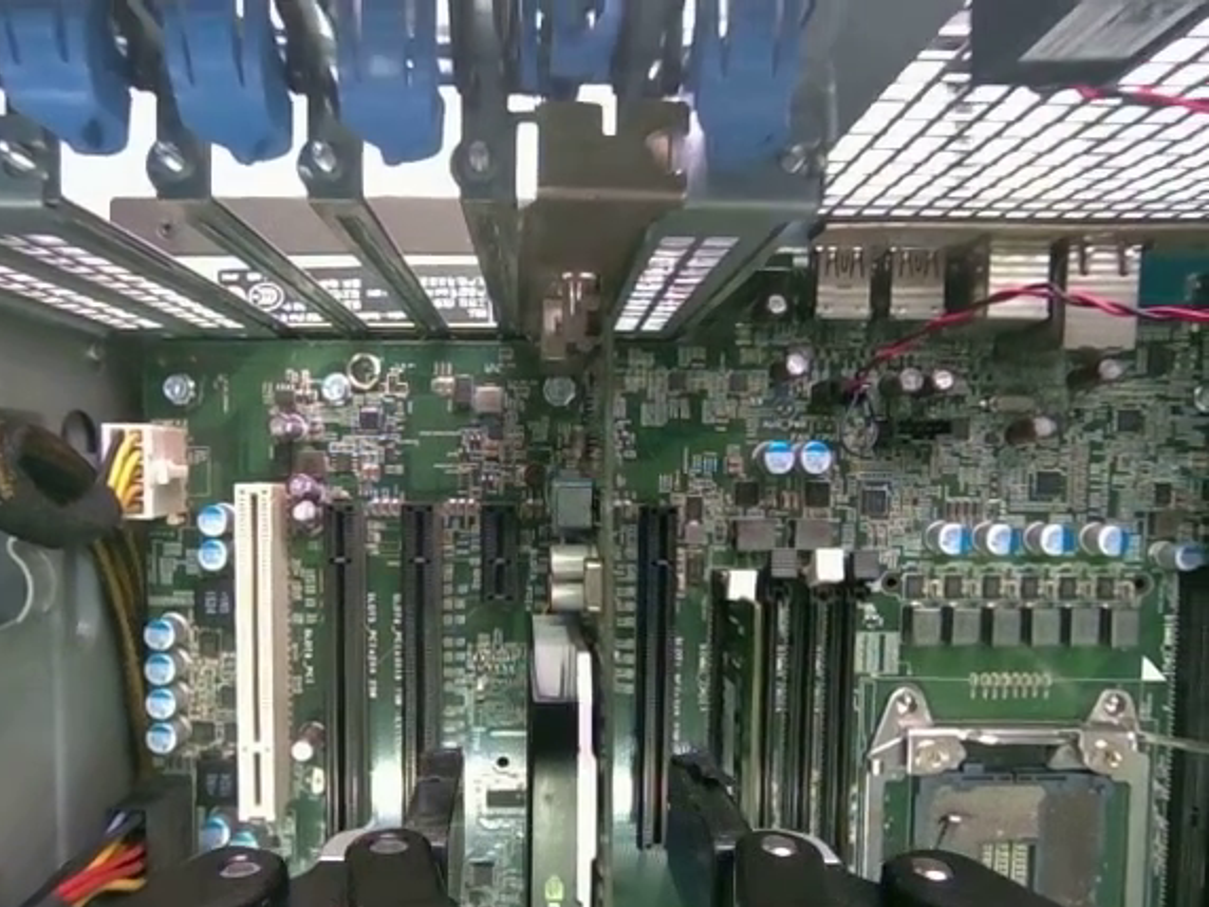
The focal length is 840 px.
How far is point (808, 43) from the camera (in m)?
0.097
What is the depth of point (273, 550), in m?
0.211
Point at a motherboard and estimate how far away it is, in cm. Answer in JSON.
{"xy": [893, 593], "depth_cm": 21.9}
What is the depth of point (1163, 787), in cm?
22.0
